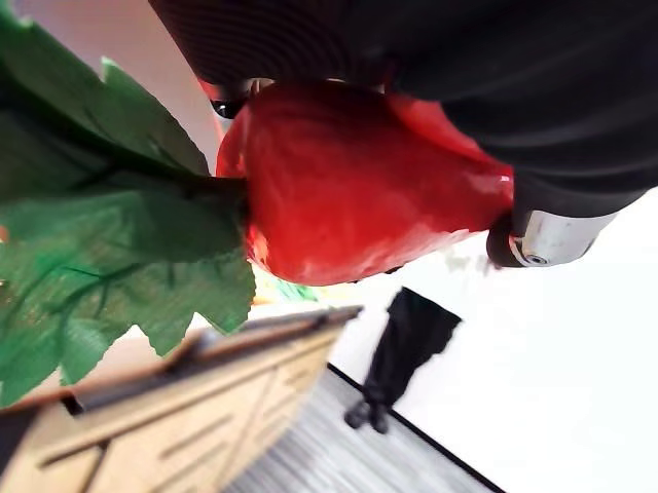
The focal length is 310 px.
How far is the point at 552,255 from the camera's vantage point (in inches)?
4.20

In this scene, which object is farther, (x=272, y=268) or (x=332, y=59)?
(x=272, y=268)

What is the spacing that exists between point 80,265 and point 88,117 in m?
0.050

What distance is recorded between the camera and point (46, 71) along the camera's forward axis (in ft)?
0.312

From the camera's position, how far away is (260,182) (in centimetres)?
10.6

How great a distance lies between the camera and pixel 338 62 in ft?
0.244

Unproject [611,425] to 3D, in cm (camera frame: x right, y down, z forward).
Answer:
(129.3, 80.2, 146.0)

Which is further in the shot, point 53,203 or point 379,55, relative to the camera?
point 53,203

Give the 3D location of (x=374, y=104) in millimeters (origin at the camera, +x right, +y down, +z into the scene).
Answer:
(11, -47, 95)

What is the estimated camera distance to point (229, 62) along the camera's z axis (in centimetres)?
8.6

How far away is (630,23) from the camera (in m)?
0.039

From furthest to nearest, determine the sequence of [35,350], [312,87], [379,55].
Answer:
[35,350]
[312,87]
[379,55]

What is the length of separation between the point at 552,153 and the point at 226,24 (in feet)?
0.248

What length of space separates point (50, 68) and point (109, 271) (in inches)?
2.62

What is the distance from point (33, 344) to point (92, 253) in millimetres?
51

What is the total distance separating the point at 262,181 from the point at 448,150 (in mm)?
63

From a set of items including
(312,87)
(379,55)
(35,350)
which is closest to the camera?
(379,55)

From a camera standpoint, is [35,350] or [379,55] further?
[35,350]

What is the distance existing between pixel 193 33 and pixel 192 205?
0.054 meters

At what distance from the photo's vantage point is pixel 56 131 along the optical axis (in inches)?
3.81

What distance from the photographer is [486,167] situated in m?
0.113

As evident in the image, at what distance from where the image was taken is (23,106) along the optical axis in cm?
9.2

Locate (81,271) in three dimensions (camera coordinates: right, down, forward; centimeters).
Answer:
(-9.1, 0.6, 11.0)
